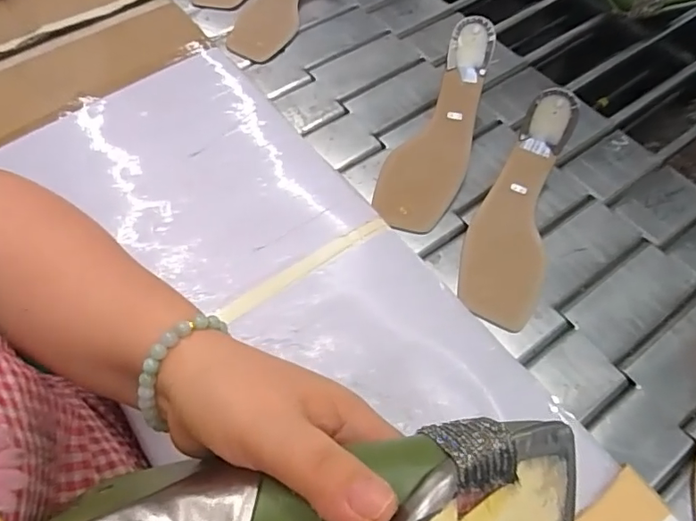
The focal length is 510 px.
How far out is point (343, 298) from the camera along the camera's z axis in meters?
0.41

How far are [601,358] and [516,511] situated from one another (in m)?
0.28

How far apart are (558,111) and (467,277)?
17.9cm

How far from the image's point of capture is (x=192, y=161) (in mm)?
475

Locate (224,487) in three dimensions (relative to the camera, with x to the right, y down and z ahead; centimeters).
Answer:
(-4.9, 9.1, 20.4)

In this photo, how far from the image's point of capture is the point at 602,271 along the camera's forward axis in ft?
1.54

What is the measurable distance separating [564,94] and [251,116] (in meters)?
0.30

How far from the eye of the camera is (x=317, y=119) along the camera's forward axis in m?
0.56

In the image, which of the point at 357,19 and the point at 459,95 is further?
the point at 357,19

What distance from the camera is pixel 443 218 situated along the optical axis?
497mm

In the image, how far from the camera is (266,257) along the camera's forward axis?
0.42 metres

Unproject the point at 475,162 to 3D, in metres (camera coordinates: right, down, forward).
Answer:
(0.131, -0.100, 0.524)

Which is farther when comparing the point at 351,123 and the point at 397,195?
the point at 351,123

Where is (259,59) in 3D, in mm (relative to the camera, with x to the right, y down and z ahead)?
(-106, -239, 606)

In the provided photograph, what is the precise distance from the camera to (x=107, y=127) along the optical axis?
48.2cm

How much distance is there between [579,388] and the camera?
0.42 m

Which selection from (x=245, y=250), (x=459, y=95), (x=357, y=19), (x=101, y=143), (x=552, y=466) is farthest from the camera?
(x=357, y=19)

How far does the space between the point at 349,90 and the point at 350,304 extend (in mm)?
291

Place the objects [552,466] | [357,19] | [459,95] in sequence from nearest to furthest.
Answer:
[552,466]
[459,95]
[357,19]

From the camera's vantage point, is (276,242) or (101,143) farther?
(101,143)

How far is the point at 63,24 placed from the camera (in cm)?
55.1

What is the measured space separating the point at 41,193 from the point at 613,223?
0.48 m

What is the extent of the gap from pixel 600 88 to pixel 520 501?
2.853 feet
